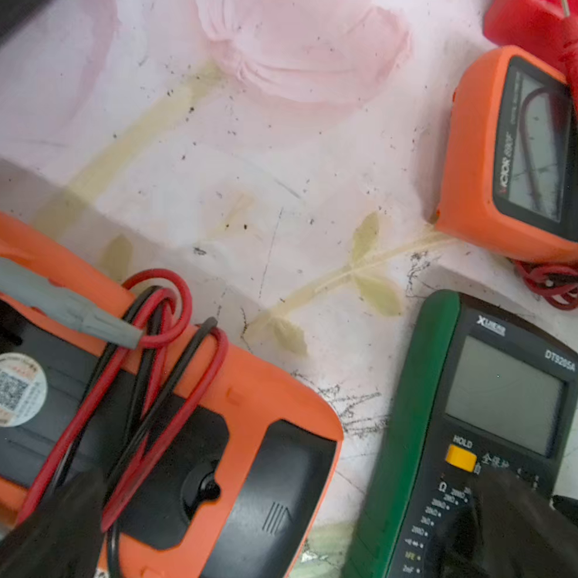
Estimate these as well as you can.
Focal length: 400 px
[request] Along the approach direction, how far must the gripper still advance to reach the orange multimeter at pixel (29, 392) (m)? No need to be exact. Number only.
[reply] 0.03
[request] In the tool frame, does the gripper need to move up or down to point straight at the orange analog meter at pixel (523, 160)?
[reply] up
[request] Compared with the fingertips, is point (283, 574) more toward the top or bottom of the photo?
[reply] Bottom
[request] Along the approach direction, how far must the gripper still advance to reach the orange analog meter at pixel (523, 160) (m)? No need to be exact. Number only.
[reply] 0.11
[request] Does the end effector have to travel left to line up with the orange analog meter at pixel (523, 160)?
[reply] No
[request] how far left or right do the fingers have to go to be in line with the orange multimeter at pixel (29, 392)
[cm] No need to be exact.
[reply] left 8
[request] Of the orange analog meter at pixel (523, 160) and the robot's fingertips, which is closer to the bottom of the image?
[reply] The robot's fingertips
